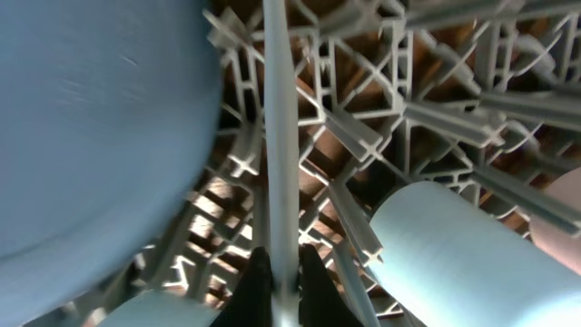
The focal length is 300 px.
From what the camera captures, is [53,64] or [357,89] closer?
[53,64]

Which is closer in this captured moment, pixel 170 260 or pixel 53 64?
pixel 53 64

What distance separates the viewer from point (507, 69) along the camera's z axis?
192 millimetres

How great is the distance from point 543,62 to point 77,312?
0.319m

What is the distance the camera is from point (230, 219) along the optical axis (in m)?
0.228

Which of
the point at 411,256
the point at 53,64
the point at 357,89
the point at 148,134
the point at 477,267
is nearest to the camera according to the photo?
the point at 53,64

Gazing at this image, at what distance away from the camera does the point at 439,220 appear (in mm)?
153

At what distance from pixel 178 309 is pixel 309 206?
11.8cm

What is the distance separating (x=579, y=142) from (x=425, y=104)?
0.433 ft

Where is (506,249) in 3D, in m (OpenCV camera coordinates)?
(0.098, 0.039, 0.131)

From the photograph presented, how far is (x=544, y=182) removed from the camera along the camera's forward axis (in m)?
0.209

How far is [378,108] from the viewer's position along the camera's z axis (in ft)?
0.661

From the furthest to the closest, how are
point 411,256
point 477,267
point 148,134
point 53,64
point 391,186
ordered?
point 391,186 → point 411,256 → point 477,267 → point 148,134 → point 53,64

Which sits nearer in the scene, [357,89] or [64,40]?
[64,40]

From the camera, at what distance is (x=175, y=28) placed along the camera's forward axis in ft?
0.347

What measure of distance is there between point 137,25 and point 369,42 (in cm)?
14.1

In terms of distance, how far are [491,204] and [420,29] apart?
0.494 feet

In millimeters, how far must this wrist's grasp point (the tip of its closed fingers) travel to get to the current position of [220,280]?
158

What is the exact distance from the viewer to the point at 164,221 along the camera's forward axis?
0.127 meters

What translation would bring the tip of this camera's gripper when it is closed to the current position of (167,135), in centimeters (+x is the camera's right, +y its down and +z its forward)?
(-4.6, -4.5, 1.8)

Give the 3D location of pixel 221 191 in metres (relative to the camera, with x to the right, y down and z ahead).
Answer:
(-0.049, 0.022, 0.220)

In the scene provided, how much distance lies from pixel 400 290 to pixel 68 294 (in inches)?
5.93

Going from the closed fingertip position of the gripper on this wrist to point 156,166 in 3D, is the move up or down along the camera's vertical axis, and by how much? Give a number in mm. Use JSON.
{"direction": "up", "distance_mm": 33}

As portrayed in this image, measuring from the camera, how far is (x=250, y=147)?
0.424 ft

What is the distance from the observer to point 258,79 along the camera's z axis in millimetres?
186

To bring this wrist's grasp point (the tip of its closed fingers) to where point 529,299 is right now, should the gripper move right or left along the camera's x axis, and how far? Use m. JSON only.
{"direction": "right", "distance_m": 0.093}

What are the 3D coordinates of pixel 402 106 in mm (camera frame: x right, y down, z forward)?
(76, -37, 196)
